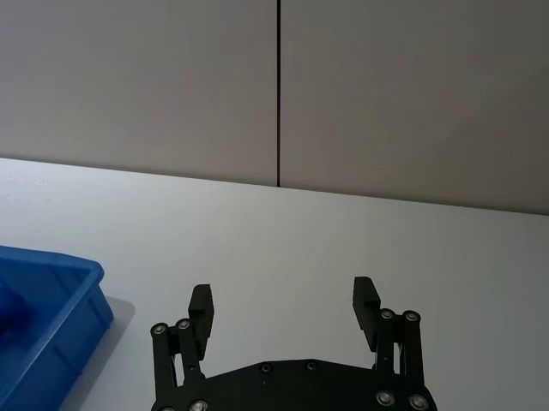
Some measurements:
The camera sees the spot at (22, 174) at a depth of 54.3 centimetres.
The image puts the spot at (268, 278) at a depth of 38.3 centimetres.
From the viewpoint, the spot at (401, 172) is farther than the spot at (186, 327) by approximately 31.3 centimetres.
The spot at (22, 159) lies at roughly 58.6 centimetres from the camera.
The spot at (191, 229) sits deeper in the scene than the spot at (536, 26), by 11.6 centimetres.
